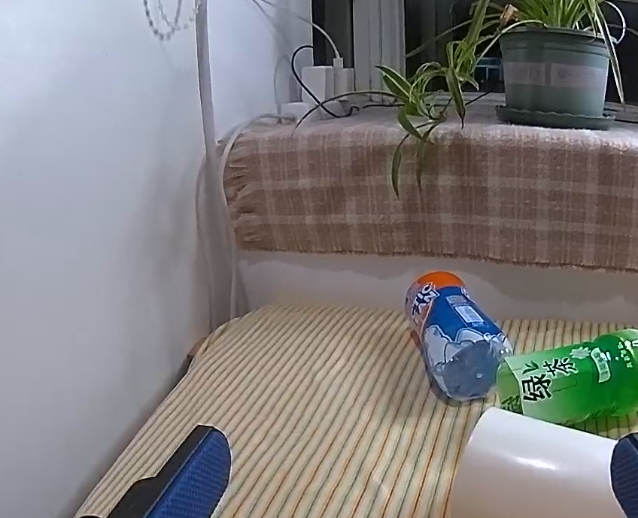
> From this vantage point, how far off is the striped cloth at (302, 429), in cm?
33.7
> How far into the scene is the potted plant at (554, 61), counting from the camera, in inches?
16.9
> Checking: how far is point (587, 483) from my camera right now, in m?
0.171
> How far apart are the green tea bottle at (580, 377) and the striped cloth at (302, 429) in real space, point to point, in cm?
20.8
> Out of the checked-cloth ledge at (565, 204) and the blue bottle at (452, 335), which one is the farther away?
checked-cloth ledge
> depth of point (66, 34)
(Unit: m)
0.313
